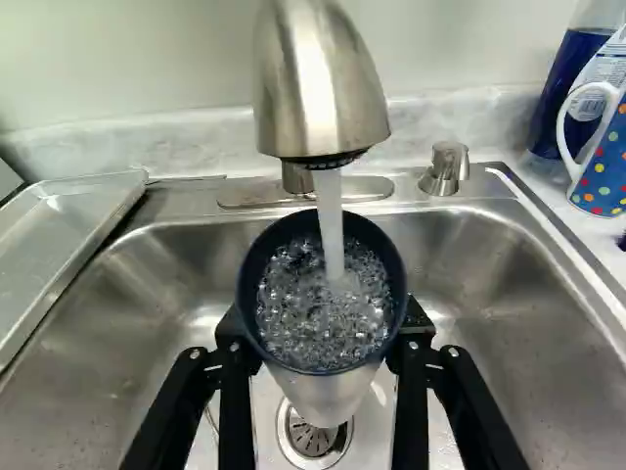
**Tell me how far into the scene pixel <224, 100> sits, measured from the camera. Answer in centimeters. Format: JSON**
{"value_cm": 35.5}

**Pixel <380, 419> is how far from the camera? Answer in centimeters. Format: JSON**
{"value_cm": 33.5}

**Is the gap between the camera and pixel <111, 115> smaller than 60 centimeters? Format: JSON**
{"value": true}

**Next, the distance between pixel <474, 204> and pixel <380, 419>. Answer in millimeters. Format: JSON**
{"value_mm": 327}

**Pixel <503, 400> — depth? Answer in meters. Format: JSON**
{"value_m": 0.296}

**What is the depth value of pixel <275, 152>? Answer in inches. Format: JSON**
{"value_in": 3.3}

